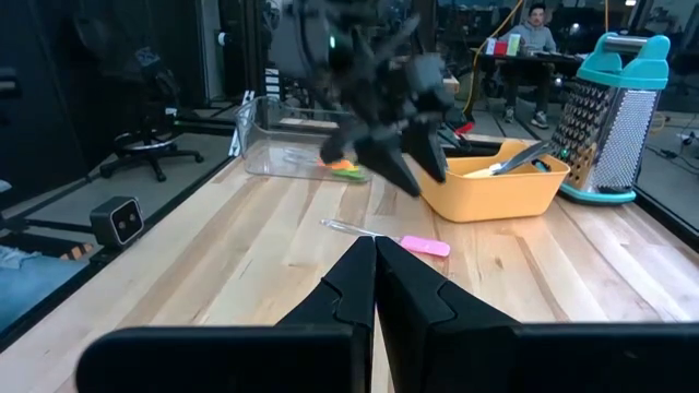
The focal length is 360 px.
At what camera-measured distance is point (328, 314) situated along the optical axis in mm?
62

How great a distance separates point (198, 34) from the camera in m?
3.438

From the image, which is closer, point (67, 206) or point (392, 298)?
point (392, 298)

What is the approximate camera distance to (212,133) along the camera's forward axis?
0.836 meters

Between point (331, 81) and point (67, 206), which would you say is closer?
point (331, 81)

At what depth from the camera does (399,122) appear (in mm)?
359

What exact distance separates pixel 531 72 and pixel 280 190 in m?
3.548

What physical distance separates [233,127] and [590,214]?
72.4 centimetres

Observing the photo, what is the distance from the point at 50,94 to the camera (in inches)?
89.85

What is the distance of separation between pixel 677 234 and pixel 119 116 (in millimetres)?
3293

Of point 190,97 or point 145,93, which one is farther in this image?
point 190,97

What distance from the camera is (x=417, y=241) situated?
1.495 ft

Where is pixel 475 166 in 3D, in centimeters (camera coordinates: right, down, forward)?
(21.3, -5.2, 59.5)

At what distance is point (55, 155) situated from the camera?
7.807 ft

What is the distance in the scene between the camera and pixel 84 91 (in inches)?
97.69

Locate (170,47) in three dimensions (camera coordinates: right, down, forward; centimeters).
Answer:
(-157.7, -133.8, 314.0)

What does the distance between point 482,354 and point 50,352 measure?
37.5 cm

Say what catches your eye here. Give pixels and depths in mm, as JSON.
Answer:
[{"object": "yellow tray", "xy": [493, 187], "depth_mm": 485}]
